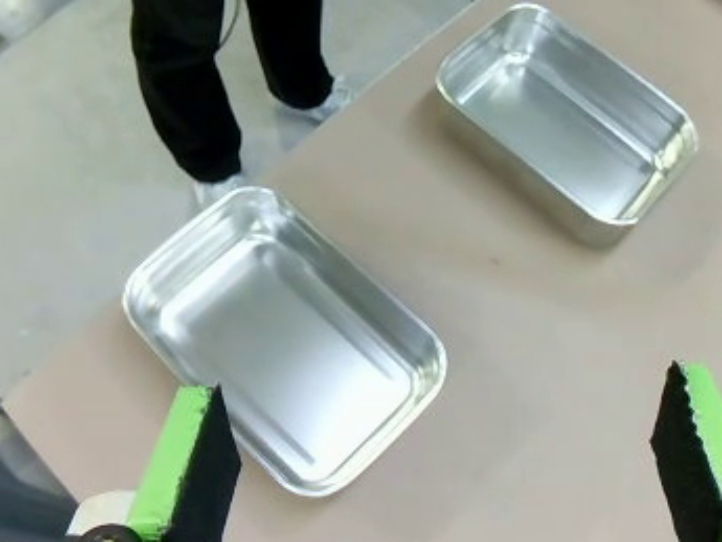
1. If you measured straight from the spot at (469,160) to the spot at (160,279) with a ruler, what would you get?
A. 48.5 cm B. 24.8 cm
B
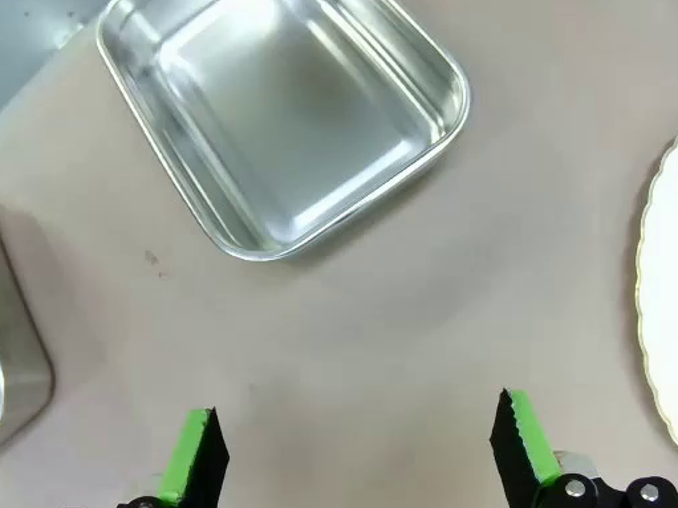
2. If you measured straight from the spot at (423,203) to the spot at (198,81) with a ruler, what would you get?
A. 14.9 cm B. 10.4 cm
A
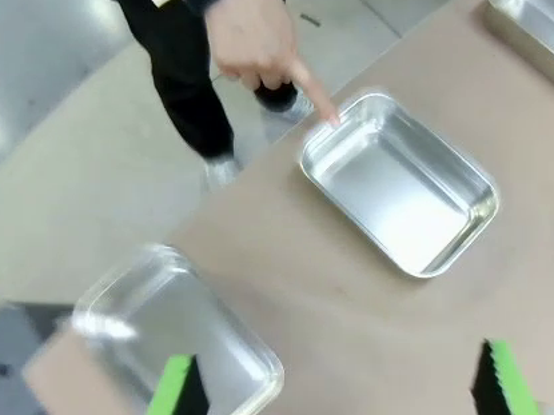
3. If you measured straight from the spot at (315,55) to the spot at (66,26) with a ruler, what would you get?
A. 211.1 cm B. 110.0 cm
B
